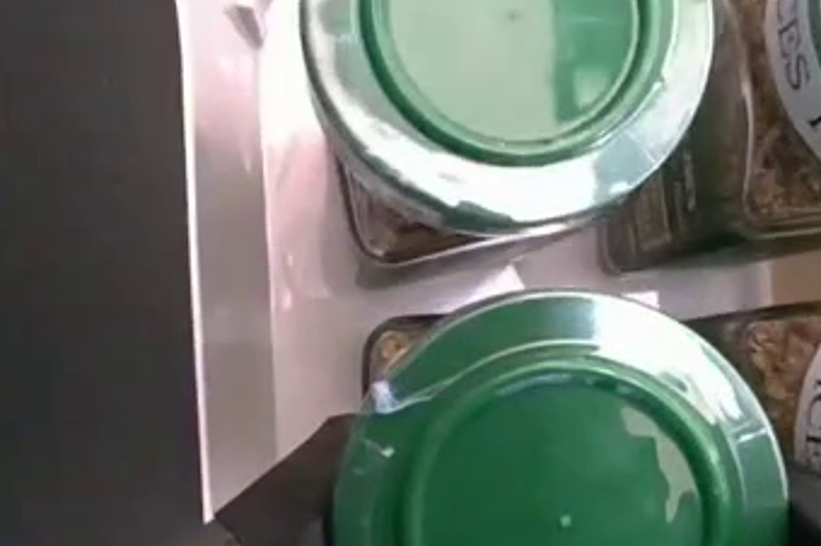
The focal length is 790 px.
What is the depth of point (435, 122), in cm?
7.9
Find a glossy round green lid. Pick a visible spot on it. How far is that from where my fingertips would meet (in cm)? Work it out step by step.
Where the fingertips would meet: pixel (529, 451), depth: about 10.9 cm
Glossy round green lid: pixel (561, 491), depth: about 7.7 cm
Forward = object depth - fingertip depth = 7.7 - 10.9 = -3.2 cm
Right of the fingertips: about 0.0 cm
Down from the fingertips: about -0.1 cm
Total distance = sqrt(forward^2 + right^2 + down^2) = sqrt((-3.2)^2 + 0.0^2 + (-0.1)^2) = 3.2 cm
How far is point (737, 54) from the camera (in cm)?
10.8
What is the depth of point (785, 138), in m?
0.101
